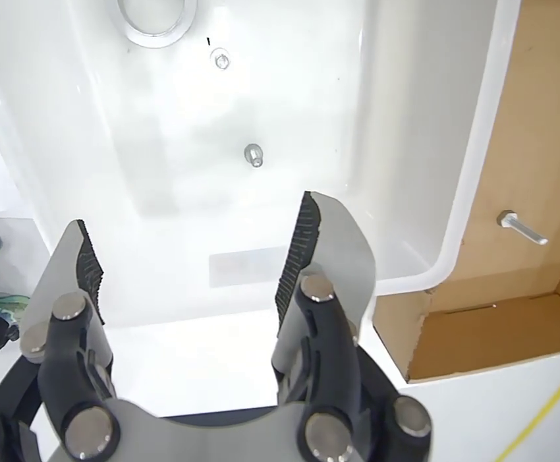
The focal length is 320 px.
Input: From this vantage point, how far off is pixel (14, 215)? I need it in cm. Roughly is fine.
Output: ~83 centimetres
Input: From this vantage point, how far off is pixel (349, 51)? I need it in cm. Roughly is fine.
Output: ~20 centimetres
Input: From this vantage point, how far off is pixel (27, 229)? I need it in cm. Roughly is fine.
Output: ~90 centimetres
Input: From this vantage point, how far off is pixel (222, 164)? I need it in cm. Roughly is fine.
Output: ~22 centimetres
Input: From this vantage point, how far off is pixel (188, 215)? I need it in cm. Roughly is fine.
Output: ~24 centimetres
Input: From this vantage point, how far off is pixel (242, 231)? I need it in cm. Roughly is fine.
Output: ~26 centimetres
